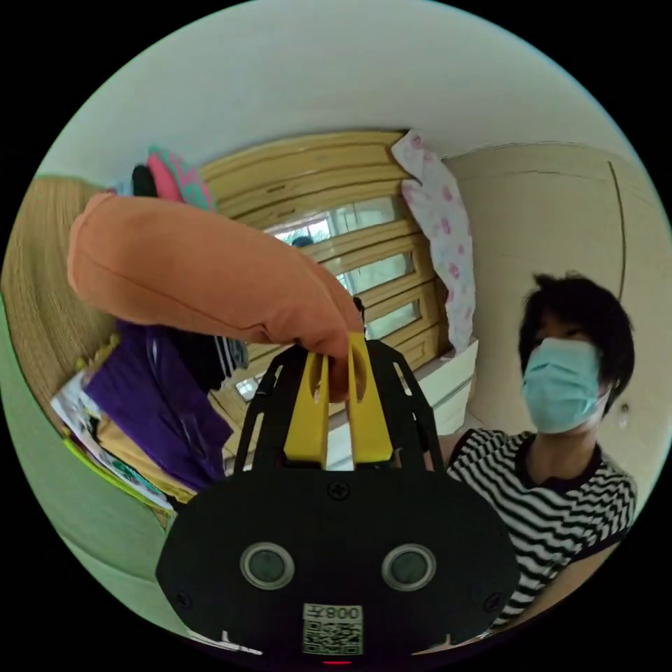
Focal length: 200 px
Operator: What distance is the point at column 398, row 168 from the camera at? Answer in a sentence.
Robot: The estimated depth of the point at column 398, row 168 from the camera is 32.0 inches.
